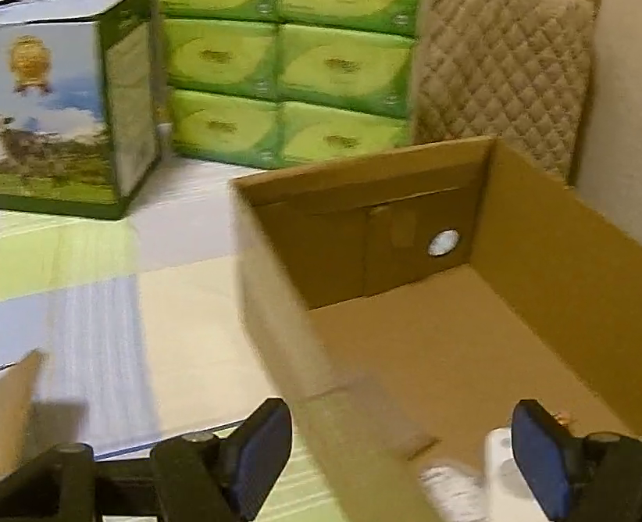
**Question:** How far is pixel (627, 376) away from pixel (231, 279)? Use centimetres.
**Answer:** around 31.6 centimetres

**Question:** Say the depth of pixel (354, 203). Use centimetres.
**Answer:** around 40.5 centimetres

**Question:** Is pixel (605, 281) located more distant from the camera compared to pixel (174, 493)? Yes or no?
**Answer:** yes

